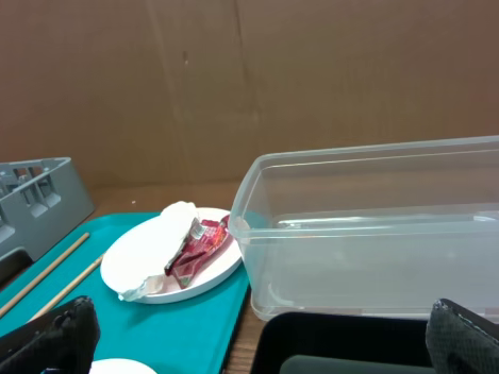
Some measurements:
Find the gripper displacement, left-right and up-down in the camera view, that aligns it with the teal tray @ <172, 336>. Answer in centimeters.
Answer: 8.6 left, 19.7 down
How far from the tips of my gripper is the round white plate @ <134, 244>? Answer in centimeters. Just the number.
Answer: 40.1
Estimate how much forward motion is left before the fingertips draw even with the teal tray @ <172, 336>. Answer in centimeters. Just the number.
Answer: 17.2
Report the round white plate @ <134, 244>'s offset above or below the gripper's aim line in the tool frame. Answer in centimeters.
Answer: 18.5 down
